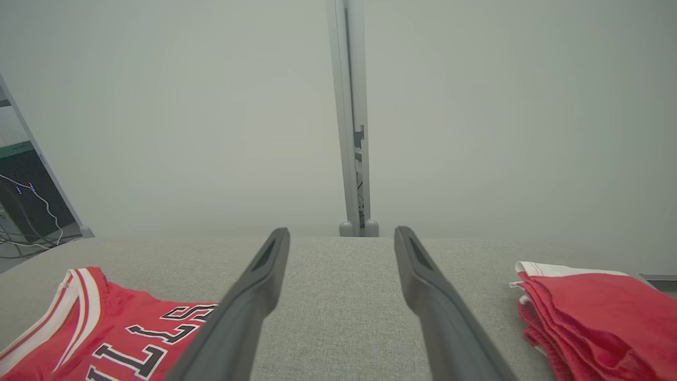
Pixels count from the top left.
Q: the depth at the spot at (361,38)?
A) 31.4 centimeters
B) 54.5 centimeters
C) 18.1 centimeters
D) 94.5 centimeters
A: B)
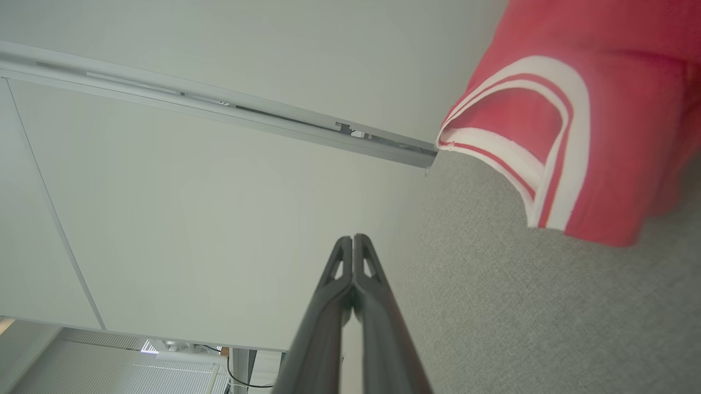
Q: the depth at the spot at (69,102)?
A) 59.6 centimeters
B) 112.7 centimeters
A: A)
